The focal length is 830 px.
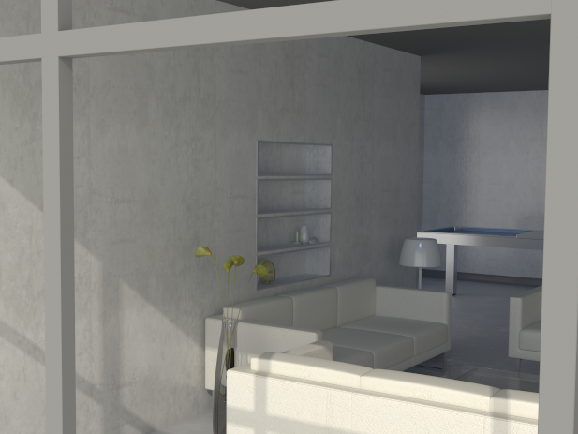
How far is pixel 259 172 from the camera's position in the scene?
5.83 m

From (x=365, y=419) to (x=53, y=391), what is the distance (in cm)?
188

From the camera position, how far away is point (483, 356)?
6604 millimetres

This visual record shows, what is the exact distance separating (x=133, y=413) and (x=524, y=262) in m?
7.14

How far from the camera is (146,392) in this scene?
4.69 metres

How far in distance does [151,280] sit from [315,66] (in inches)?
84.9

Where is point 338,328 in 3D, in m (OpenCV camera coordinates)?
(0.35, 0.78, 5.82)

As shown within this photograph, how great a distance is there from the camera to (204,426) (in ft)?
15.8

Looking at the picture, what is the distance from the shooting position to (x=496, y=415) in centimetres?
306

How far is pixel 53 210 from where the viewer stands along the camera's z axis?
1.69 metres

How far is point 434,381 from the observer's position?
3.29 meters

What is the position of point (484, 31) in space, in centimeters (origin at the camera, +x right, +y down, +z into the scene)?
(142, -134, 598)

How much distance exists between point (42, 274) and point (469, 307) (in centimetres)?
582

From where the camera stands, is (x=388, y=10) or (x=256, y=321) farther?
(x=256, y=321)

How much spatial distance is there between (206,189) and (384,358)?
154cm

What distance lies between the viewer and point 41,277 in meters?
4.06

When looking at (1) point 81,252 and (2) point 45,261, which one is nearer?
(2) point 45,261

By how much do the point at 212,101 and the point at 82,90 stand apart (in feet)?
3.30

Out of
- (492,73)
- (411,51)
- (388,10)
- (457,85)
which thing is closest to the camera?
(388,10)

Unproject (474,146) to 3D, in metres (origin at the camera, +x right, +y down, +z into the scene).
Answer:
(2.45, -0.93, 10.90)

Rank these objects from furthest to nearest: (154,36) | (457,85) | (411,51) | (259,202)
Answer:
(457,85) > (411,51) > (259,202) > (154,36)

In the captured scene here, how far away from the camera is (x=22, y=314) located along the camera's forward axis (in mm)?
3975

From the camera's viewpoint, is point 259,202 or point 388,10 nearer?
point 388,10
